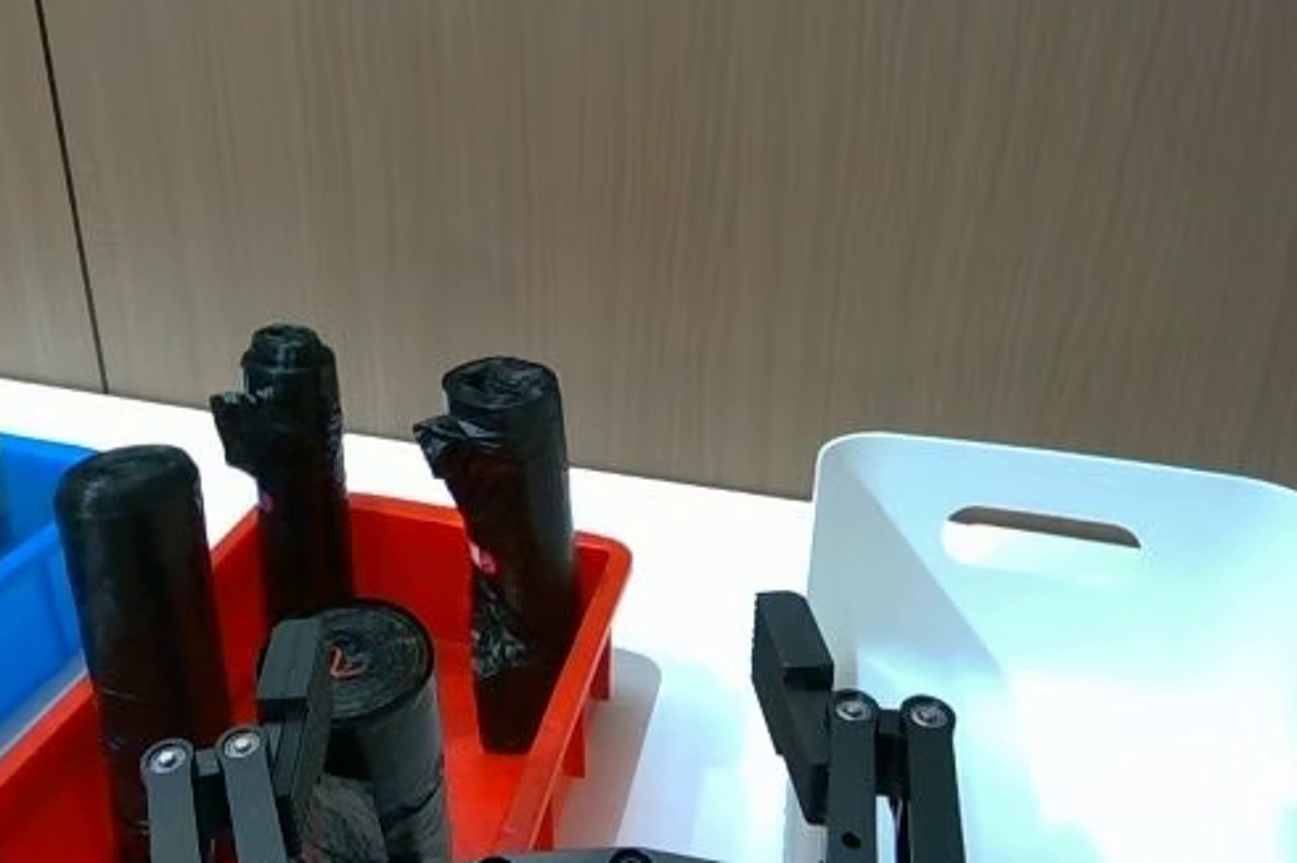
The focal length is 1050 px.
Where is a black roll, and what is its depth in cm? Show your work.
Pixel: (131, 506)
Opposite edges: (89, 669), (220, 650)
Apparent span = sqrt((220 - 89)^2 + (669 - 650)^2) = 132 px
Actual span ≈ 4.2 cm
Depth = focal length * actual span / apparent span = 1050 * 4.2 / 132 = 33.4 cm
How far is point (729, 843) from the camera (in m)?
0.397
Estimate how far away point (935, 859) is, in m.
0.118
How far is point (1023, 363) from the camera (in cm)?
55.7
